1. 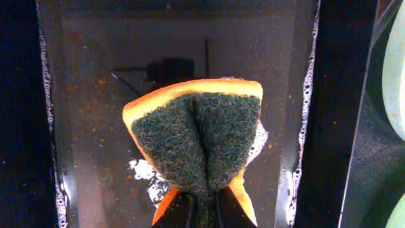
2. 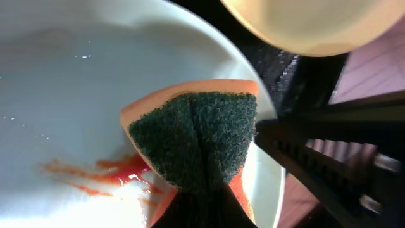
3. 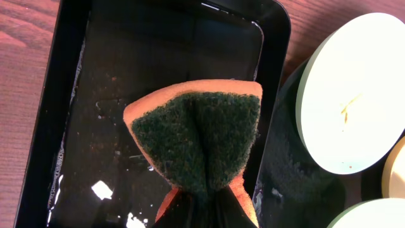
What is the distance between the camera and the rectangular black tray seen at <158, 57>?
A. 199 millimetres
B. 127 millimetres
A. 199 millimetres

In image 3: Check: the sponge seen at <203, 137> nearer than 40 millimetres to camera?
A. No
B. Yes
A. No

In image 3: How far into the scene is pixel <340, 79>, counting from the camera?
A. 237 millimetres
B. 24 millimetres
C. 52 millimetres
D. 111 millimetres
A. 237 millimetres

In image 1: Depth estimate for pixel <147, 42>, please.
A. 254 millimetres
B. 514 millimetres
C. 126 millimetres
C. 126 millimetres

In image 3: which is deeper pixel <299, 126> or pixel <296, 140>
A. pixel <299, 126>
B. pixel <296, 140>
B. pixel <296, 140>

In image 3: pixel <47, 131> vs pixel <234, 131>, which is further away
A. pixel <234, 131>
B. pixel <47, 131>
B. pixel <47, 131>

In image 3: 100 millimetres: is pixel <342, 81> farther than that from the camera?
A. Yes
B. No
A. Yes

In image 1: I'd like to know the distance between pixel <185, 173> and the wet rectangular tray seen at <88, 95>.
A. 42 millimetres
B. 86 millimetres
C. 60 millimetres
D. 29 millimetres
B. 86 millimetres

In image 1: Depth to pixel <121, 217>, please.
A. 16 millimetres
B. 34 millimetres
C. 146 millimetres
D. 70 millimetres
C. 146 millimetres

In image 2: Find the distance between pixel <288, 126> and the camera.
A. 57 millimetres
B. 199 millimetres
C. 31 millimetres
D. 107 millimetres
D. 107 millimetres

